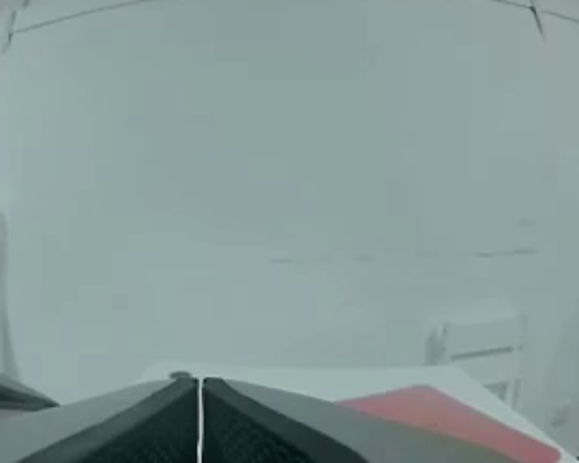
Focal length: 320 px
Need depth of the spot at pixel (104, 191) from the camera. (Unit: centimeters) Roughly 99.3 cm.
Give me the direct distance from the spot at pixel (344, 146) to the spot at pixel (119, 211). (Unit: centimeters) Approximately 79.4 cm.
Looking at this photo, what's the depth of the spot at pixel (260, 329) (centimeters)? The depth is 102.6 cm.
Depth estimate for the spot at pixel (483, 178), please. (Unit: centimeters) Looks like 111.4 cm.
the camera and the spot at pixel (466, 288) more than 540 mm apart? Yes
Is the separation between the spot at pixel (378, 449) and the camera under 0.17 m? Yes
